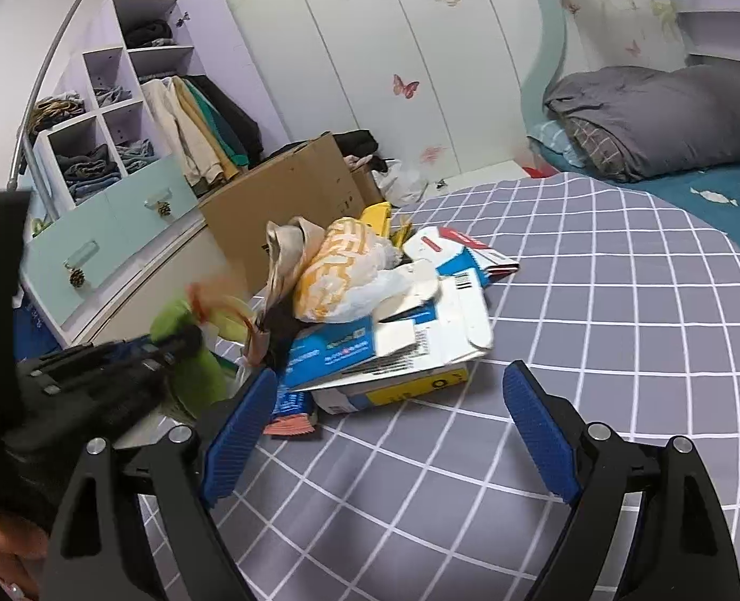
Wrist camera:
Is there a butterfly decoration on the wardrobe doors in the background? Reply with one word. Yes
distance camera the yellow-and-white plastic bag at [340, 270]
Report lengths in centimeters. 17.8 cm.
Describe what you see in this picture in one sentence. A pile of flattened boxes, wrappers and a plastic bag sits on a grey surface with a white grid pattern, with gripper jaws in front and a bedroom with shelves of clothes behind.
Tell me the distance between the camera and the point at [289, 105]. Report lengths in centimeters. 137.0 cm.
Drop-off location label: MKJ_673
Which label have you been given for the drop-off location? The drop-off location label is MKJ_673.
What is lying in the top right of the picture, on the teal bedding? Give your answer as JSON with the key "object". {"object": "bunched-up grey bedding"}
